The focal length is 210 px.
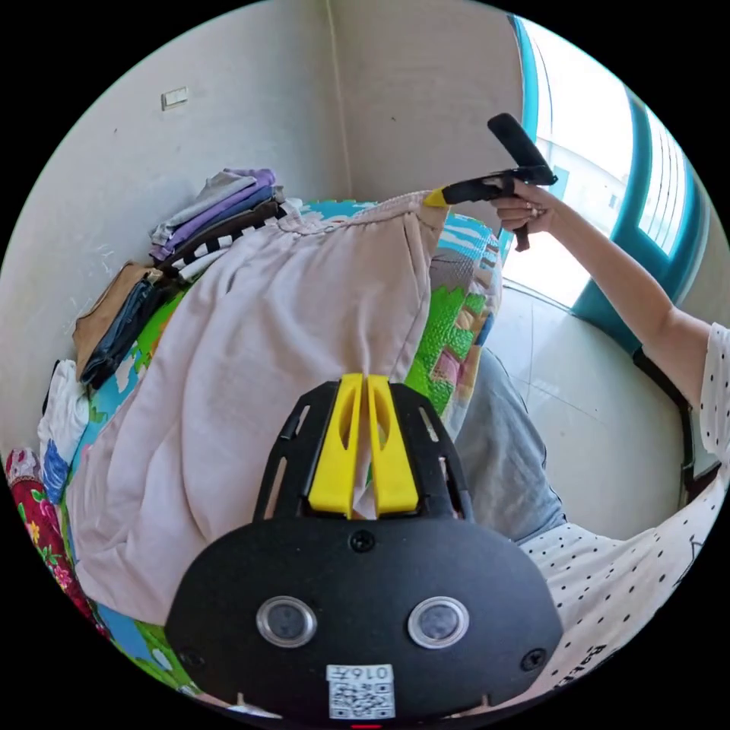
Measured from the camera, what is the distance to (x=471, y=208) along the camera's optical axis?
2.964 feet

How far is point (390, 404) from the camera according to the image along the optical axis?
0.098 meters

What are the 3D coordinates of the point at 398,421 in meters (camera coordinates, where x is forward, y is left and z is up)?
(0.089, -0.014, -0.022)

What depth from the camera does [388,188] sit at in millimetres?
1020

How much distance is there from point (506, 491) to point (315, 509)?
0.331 metres

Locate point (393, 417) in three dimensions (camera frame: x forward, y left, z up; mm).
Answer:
(91, -12, -20)

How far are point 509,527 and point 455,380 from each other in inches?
10.36

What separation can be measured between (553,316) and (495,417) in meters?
1.423

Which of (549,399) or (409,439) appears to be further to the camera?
(549,399)

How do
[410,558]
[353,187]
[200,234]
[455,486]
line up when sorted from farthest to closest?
[353,187] → [200,234] → [455,486] → [410,558]

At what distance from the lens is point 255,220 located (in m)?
0.424

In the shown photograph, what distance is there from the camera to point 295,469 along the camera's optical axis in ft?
0.223

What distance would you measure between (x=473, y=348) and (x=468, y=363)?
0.96 inches

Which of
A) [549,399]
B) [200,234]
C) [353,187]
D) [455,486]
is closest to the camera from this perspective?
[455,486]

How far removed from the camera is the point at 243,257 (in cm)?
33.3

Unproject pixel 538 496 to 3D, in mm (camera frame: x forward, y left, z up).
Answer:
(238, -274, -200)

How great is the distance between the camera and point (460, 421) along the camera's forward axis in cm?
25.0

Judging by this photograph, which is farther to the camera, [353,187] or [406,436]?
[353,187]

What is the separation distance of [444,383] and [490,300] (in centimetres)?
17.2

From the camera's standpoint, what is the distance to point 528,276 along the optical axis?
1.236 m

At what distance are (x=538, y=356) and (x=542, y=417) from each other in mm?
364

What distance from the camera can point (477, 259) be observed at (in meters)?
0.307

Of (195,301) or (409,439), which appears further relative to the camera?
(195,301)
